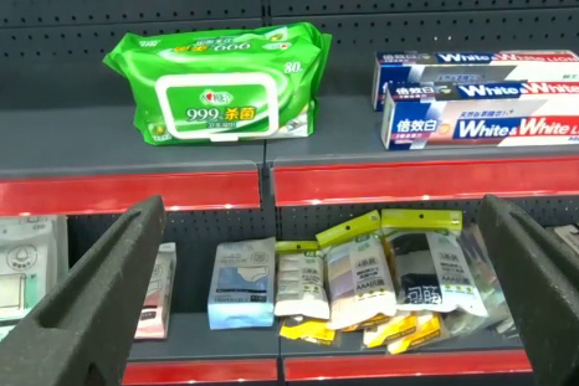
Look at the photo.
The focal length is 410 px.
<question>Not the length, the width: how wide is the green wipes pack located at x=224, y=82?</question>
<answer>4.4 in</answer>
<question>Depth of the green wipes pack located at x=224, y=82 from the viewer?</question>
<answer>15.2 in</answer>
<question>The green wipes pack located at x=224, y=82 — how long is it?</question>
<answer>7.2 in</answer>
